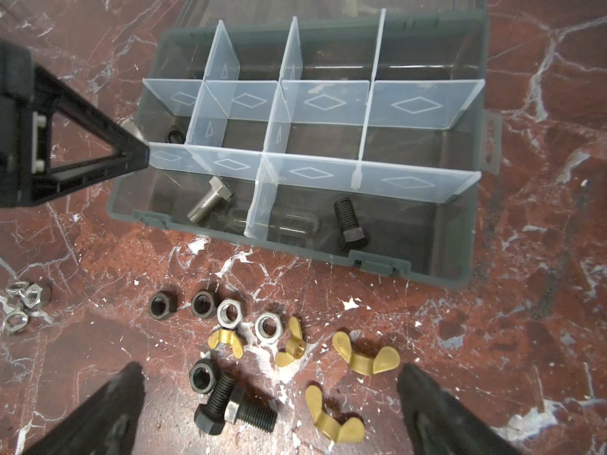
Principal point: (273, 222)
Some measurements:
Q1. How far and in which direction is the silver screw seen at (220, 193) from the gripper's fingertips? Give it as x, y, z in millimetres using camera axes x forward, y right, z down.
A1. (153, -44, -83)

